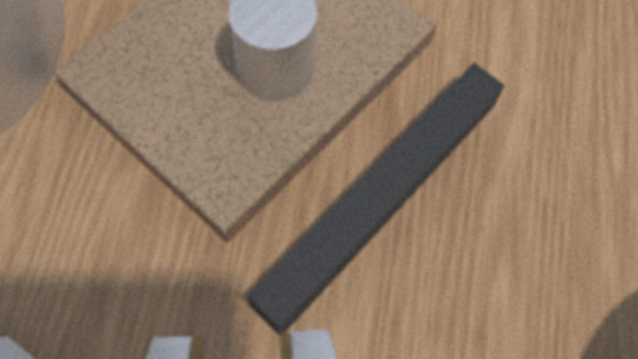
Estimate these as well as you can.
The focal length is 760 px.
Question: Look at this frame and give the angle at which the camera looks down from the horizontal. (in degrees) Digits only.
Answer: 68

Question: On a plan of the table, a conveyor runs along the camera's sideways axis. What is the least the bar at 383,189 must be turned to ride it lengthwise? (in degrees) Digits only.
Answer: 47

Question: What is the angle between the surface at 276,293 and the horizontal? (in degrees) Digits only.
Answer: 0

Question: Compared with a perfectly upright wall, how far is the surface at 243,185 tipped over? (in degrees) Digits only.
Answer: 90

